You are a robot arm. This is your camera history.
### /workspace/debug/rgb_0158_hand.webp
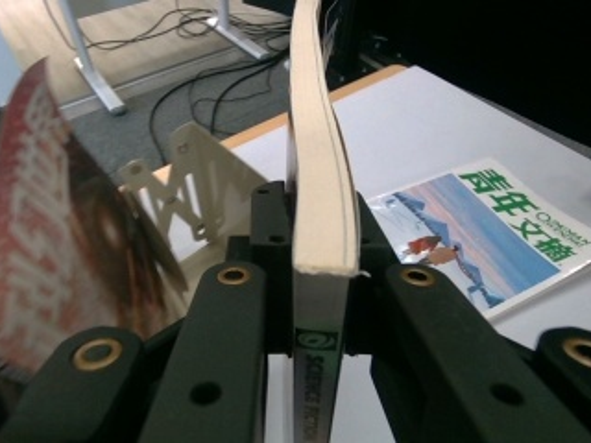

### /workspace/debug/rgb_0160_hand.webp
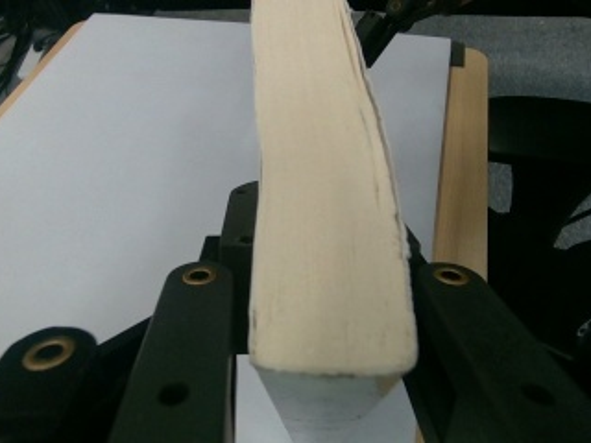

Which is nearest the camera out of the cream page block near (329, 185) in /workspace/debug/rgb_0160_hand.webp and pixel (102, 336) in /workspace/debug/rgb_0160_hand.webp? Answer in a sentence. I'd say the cream page block near (329, 185) in /workspace/debug/rgb_0160_hand.webp.
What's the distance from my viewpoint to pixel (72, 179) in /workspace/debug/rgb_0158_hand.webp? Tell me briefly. Somewhere near 0.25 m.
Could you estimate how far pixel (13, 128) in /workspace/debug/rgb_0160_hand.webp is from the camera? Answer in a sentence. I'd estimate 0.45 m.
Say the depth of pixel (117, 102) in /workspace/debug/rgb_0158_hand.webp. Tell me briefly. Approximately 1.67 m.
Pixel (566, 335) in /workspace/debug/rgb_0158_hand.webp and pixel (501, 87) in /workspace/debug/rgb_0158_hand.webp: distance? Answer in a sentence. It comes to 1.62 m.
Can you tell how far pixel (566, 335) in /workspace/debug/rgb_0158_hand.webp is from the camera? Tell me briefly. Looks like 0.06 m.
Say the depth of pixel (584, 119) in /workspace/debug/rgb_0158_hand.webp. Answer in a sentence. The depth is 1.25 m.
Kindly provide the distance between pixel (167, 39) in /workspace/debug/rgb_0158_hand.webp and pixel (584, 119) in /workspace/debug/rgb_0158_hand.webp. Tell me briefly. 1.91 m
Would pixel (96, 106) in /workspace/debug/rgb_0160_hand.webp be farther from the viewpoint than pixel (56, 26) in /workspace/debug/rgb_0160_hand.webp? No
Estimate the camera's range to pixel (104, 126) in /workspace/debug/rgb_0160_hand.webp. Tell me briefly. Around 0.44 m.
